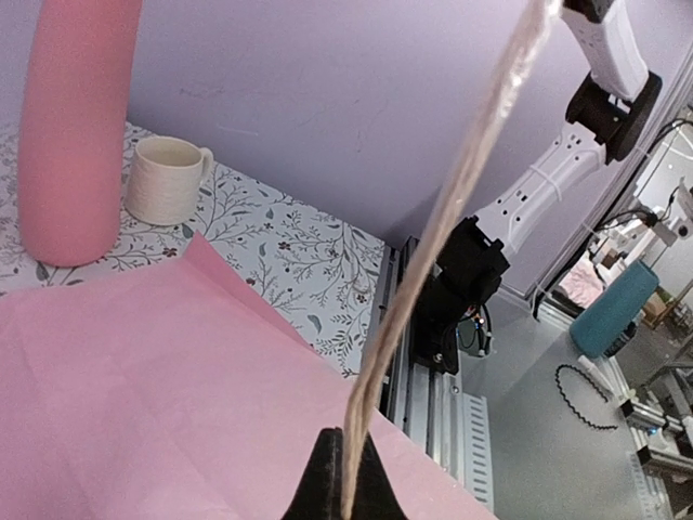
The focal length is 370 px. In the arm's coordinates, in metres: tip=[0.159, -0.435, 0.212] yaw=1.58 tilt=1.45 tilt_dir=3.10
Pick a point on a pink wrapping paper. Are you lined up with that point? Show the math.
Pink wrapping paper: pixel (162, 398)
Going straight down, the gripper lands: below the image
Offset right in the image ≈ -0.076 m
Offset up in the image ≈ 0.108 m
Image right, in the arm's axes = (cos(yaw), sin(yaw)) = (cos(1.58), sin(1.58)) = (-0.009, 1.000)
Image up, in the arm's axes = (-sin(yaw), cos(yaw)) = (-1.000, -0.009)
Move = offset right · image right + offset up · image up = -0.076 · (-0.009, 1.000) + 0.108 · (-1.000, -0.009) = (-0.107, -0.077) m
Target = tip + move = (0.159, -0.435) + (-0.107, -0.077) = (0.052, -0.512) m
Distance to move = √((-0.107)² + (-0.077)²) = 0.132 m
Lined up (within 0.02 m)? 0.132 ≥ 0.02, so no
